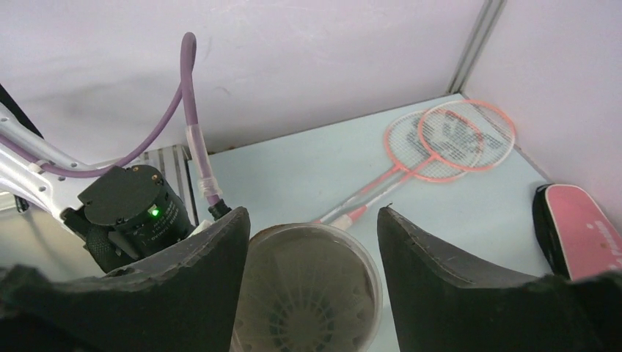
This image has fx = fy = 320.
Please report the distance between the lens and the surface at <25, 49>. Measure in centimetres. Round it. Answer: Estimated at 46 cm.
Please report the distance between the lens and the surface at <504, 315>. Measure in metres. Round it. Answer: The camera is 0.05 m from the surface at <504, 315>.
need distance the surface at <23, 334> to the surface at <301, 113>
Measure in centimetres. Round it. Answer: Just about 73 cm.
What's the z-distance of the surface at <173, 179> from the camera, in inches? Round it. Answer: About 25 in from the camera.
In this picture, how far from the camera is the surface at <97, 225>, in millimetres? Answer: Looks like 212 mm.
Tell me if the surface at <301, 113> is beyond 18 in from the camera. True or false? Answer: True.
